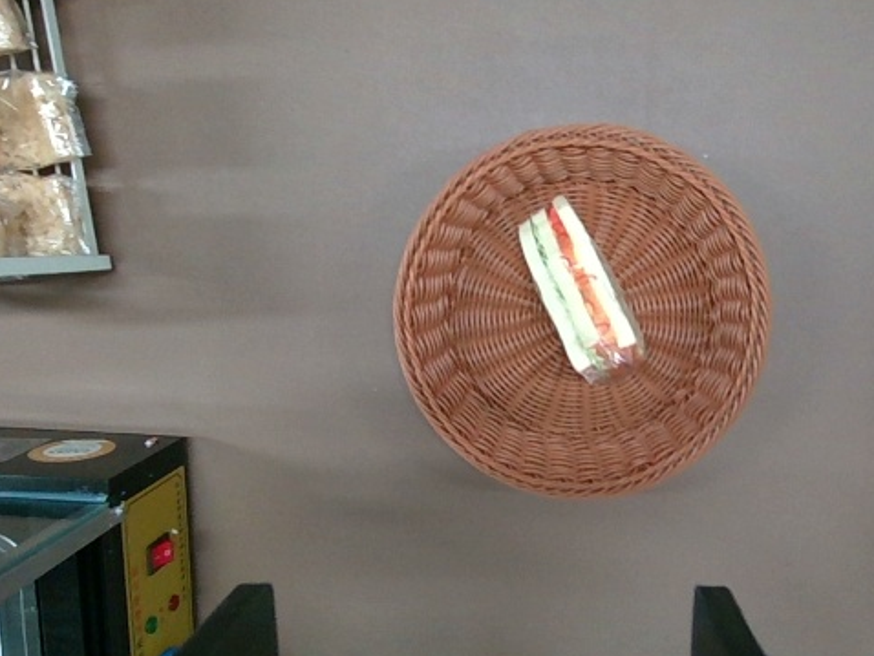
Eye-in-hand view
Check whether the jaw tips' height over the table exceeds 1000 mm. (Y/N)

N

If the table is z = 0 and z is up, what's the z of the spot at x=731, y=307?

approximately 35 mm

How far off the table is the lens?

approximately 606 mm

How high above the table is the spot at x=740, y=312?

approximately 43 mm

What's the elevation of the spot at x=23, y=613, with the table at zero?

approximately 118 mm

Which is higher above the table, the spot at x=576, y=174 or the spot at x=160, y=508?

the spot at x=160, y=508

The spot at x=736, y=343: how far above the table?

approximately 42 mm

